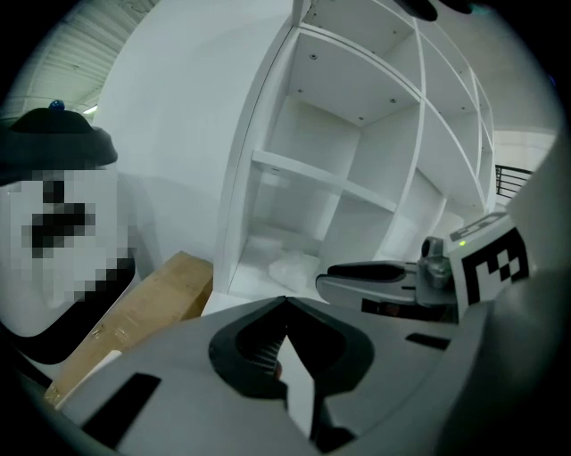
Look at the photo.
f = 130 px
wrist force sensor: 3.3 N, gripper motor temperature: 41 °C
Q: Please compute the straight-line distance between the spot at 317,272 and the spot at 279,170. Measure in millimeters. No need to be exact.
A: 310 millimeters
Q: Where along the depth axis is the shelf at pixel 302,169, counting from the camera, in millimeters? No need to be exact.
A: 173 millimeters
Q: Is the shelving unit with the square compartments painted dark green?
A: No, it's white.
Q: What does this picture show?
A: A wide-angle view from a gripper facing a mostly empty white cubby shelf, with a cardboard box off to the left.
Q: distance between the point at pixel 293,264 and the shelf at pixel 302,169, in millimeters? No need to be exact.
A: 244 millimeters
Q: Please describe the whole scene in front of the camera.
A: A white shelving unit with square compartments stands in the middle, mostly empty apart from a pale, crumpled-looking item low down. A brown cardboard box sits to its left, beside a figure in a dark hat whose face is pixelated. Black and grey gripper parts fill the foreground, and there is a black-and-white square marker on the right.
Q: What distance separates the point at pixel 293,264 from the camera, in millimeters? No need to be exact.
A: 342 millimeters
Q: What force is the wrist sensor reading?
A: The wrist force sensor reads 3.3 N.
